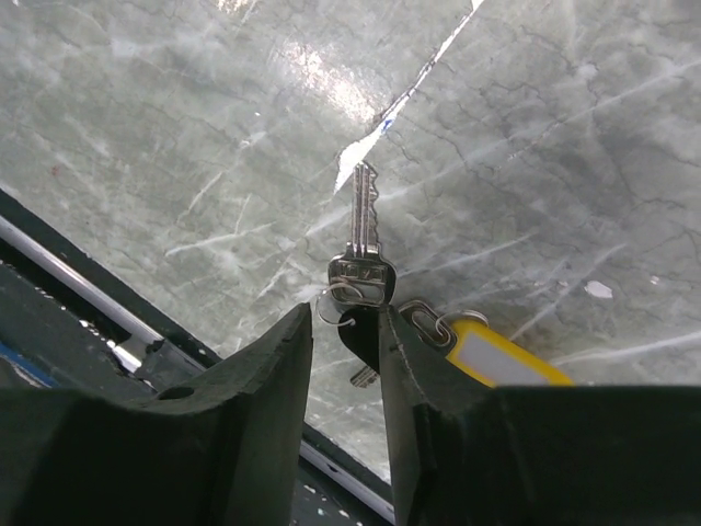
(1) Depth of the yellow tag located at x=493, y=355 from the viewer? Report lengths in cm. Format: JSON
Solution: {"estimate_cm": 14.7}
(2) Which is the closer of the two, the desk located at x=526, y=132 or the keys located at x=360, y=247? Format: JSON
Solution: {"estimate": "desk"}
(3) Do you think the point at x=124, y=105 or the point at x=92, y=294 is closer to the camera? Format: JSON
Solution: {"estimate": "point at x=124, y=105"}
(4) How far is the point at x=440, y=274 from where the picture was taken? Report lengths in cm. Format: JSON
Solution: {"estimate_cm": 14.7}
